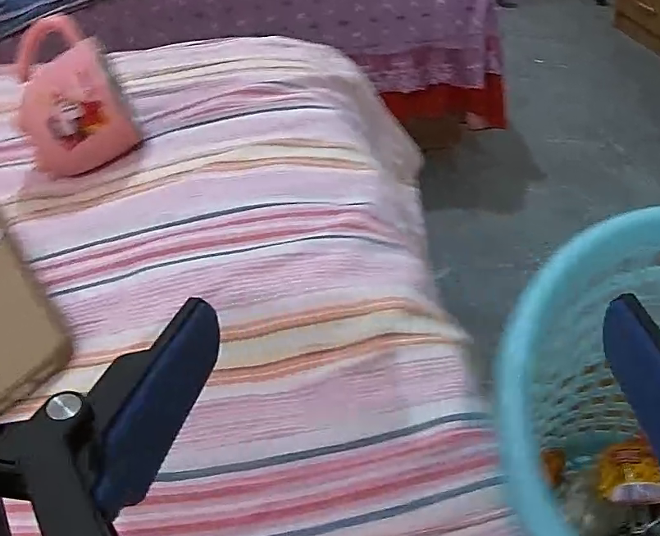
**What distance separates the surface at (483, 204) from the camera? Reply in plain English.**
Roughly 100.7 centimetres from the viewpoint.

**Of the surface at (328, 115) and the surface at (311, 261), is the latter farther from the camera?**
No

**Estimate the distance that separates the surface at (613, 338) and the surface at (311, 261). Reply in plain English.**
Looks like 15.2 centimetres.

**i need the depth for the surface at (613, 338)
Reply in plain English.**
I'd estimate 10.1 centimetres.

**How far from the camera would you say the surface at (187, 391) is? Reply in plain English.**
Estimated at 10.1 centimetres.

